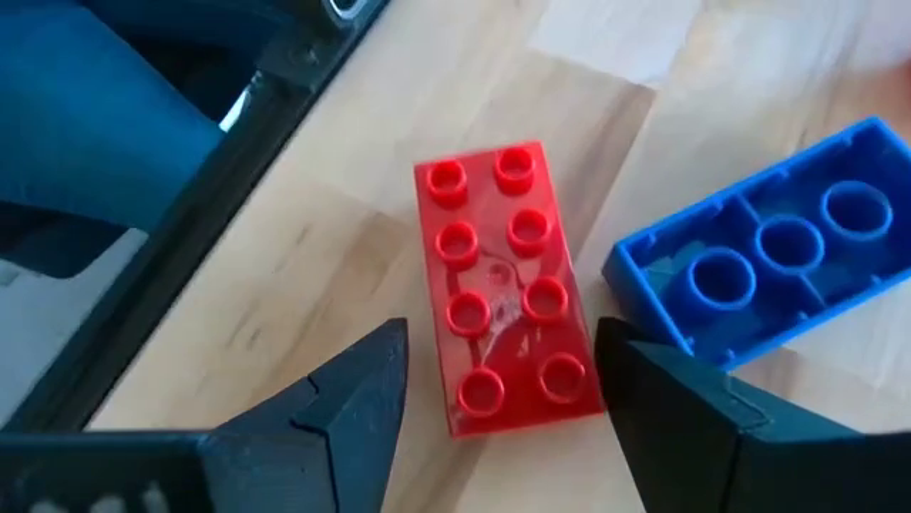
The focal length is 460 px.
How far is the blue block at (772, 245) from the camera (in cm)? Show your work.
Actual size ≈ 3.2 cm
Opposite edges: (740, 181), (812, 325)
Size in the image = sqrt((812 - 740)^2 + (325 - 181)^2) = 161 px
Distance from the camera = focal length * actual size / size in the image = 460 * 3.2 / 161 = 9.1 cm
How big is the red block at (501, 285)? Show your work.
Actual size ≈ 6.2 cm
Opposite edges: (476, 152), (528, 425)
Size in the image = sqrt((528 - 476)^2 + (425 - 152)^2) = 278 px
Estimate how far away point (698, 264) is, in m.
0.10
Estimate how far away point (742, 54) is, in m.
0.13
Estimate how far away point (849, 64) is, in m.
0.13
